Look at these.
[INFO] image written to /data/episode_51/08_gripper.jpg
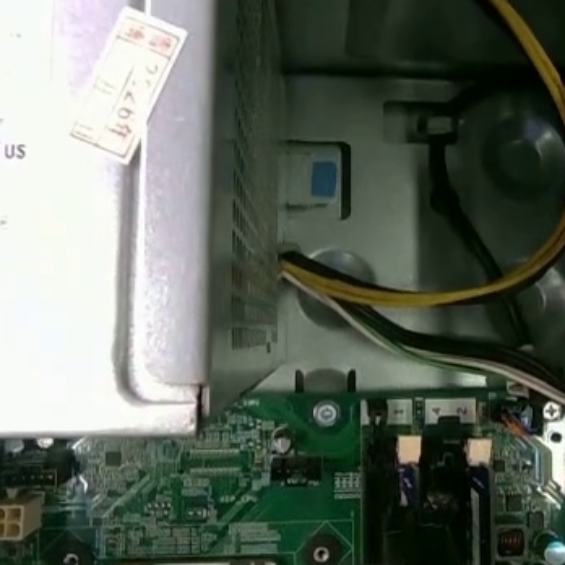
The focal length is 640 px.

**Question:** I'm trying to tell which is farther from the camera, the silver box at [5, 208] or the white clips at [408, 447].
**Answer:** the white clips

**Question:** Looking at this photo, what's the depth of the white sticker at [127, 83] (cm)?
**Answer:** 6.4 centimeters

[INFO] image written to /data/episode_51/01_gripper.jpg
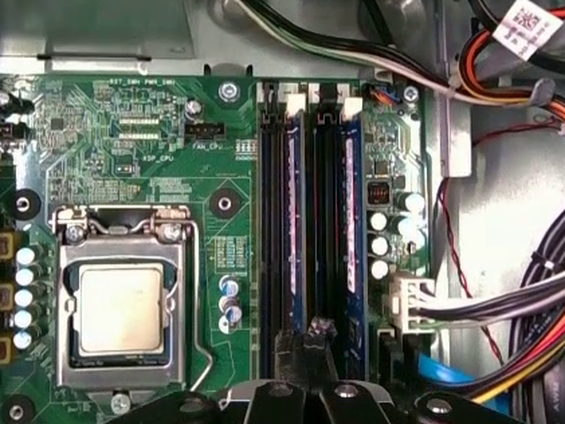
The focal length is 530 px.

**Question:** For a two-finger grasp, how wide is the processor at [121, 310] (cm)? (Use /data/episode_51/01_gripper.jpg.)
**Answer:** 3.0 centimeters

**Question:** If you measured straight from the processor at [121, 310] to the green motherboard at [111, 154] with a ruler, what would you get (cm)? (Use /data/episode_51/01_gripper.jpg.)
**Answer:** 5.8 centimeters

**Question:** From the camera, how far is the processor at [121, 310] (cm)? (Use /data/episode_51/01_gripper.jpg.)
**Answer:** 19.3 centimeters

